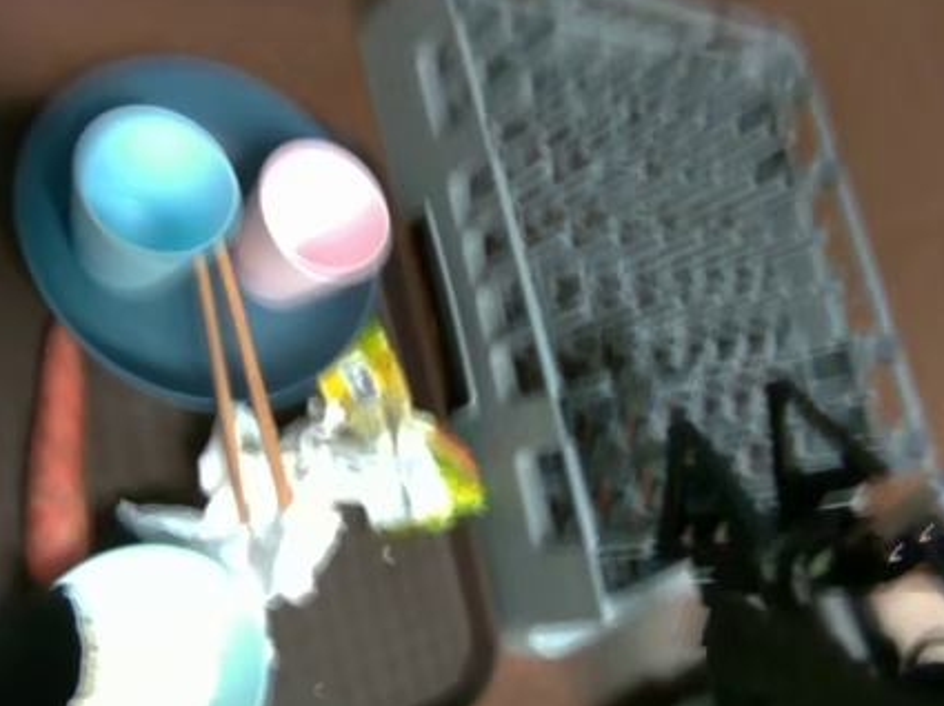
- If the camera pans right, does the orange carrot seen at (58,507) leave the frame earlier or later than whatever is at the centre right now?
- earlier
- Suppose two grippers wait at opposite side edges of the image. Which one, right or left, has the shorter reach to the dark blue plate seen at (143,334)?
- left
